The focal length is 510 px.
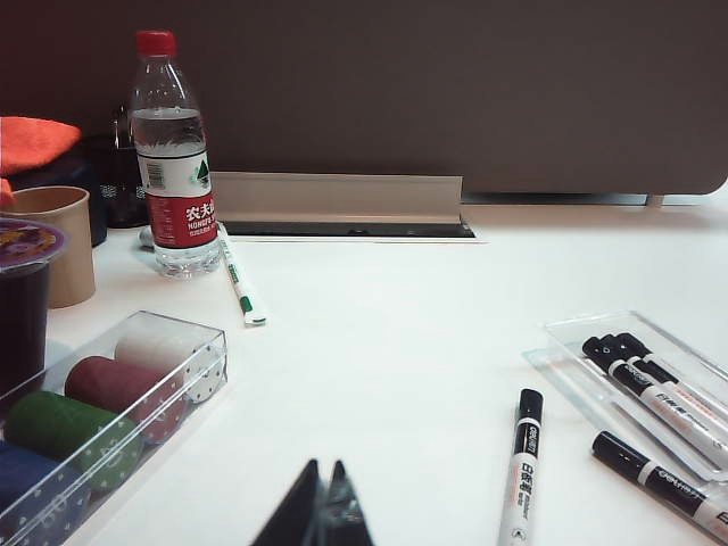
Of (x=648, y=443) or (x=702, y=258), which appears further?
(x=702, y=258)

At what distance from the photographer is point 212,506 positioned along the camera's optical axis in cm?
28.2

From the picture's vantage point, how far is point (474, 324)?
467 mm

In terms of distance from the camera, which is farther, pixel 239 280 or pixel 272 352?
pixel 239 280

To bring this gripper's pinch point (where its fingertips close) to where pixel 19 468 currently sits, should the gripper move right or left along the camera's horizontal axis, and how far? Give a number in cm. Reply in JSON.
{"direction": "left", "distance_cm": 16.5}

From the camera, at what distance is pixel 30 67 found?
2.145 ft

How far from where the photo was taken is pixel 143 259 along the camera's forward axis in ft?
1.868

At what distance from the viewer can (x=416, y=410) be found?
359 millimetres

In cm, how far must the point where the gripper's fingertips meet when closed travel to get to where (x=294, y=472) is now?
22.9

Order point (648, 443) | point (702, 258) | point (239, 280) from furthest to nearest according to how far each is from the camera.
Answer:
point (702, 258) → point (239, 280) → point (648, 443)

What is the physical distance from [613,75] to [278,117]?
17.84 inches

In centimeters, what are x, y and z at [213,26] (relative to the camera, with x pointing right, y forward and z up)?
(-19.8, 64.2, 30.6)

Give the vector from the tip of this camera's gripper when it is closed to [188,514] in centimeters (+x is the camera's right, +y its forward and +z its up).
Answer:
(-8.9, 18.2, -9.0)

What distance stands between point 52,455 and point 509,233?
1.805 feet

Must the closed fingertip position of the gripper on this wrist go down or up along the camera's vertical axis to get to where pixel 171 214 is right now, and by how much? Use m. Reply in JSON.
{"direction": "up", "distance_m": 0.096}

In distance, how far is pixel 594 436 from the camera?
13.48 inches

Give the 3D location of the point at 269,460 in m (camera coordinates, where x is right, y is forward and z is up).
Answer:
(-0.063, 0.313, -0.112)

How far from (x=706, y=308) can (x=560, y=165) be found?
31.6 centimetres

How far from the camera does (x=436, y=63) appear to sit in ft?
2.214

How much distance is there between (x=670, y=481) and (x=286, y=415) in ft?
0.768

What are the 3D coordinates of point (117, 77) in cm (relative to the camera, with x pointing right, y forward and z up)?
(-32.8, 66.5, 25.2)

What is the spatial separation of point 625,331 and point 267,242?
398 mm

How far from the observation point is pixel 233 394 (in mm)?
367

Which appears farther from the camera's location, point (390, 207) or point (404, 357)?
point (390, 207)

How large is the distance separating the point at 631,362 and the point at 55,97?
0.733 metres

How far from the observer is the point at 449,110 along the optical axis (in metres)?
0.706

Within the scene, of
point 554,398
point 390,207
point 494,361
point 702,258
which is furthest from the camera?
point 390,207
